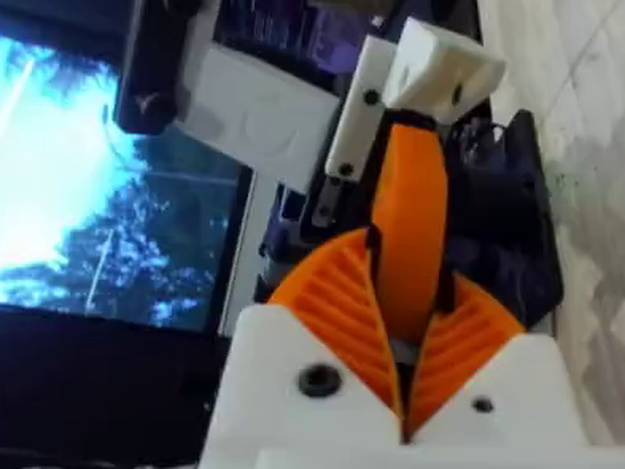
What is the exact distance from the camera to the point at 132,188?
108.92 inches

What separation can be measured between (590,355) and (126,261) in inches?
99.94

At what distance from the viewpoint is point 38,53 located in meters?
2.742

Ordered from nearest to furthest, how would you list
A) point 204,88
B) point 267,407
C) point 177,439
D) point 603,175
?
point 267,407, point 204,88, point 603,175, point 177,439

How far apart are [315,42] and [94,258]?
1380 millimetres

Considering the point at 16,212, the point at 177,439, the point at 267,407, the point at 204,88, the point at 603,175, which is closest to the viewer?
the point at 267,407

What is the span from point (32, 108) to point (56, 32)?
0.354m

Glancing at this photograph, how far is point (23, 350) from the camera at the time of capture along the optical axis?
1.719m

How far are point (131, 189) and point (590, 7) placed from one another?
8.343 feet

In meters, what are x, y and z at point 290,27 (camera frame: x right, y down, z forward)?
(-0.073, -0.724, 2.056)

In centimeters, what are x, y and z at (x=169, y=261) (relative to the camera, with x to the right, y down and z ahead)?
(-62.8, 12.0, 272.5)

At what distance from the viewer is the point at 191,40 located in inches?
12.75

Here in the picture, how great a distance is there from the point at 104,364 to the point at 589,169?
1.610 metres

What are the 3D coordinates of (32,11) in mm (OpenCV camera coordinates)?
(-1181, -955, 2668)

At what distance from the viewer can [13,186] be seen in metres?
2.664

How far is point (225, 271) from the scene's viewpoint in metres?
2.760

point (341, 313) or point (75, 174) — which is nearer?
point (341, 313)

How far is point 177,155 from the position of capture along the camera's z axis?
282.9 centimetres

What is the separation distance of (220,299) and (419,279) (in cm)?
261.4

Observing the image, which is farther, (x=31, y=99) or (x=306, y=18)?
(x=31, y=99)

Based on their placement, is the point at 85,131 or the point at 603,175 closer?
the point at 603,175

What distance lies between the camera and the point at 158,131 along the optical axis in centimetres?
34.6

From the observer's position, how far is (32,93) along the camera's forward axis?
2731mm
